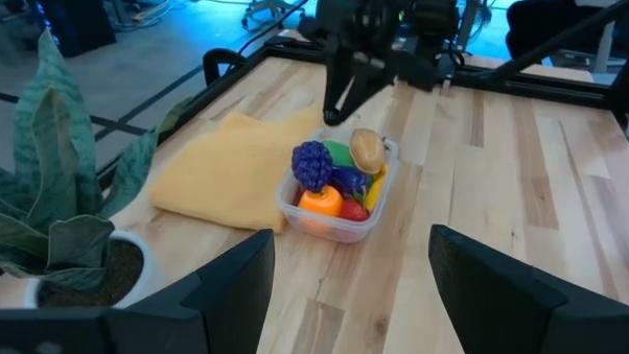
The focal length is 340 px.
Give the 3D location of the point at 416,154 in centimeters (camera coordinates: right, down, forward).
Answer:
(16.0, -3.6, 53.3)

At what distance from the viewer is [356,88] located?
0.401m

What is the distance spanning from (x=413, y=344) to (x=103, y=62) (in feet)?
11.491

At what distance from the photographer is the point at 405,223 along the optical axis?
0.422 metres

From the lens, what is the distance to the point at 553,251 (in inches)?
15.34

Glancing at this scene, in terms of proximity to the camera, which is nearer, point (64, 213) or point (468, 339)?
point (468, 339)

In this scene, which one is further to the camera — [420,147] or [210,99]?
[210,99]

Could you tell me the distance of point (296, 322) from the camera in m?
0.326

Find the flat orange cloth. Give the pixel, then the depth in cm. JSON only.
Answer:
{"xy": [232, 170], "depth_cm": 45.8}

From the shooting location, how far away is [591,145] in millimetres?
552

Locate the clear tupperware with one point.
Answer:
[341, 190]

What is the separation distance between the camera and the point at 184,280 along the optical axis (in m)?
0.070

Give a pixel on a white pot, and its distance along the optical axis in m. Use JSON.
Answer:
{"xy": [140, 272], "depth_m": 0.288}

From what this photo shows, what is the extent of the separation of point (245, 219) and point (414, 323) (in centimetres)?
22.0

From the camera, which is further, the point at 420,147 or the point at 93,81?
the point at 93,81

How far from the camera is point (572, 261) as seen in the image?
378mm

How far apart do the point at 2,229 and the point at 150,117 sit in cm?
234.1

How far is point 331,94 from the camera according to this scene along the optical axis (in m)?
0.429

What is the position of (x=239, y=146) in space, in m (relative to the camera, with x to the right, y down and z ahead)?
(-0.107, -0.043, 0.488)

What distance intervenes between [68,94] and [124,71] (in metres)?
3.066
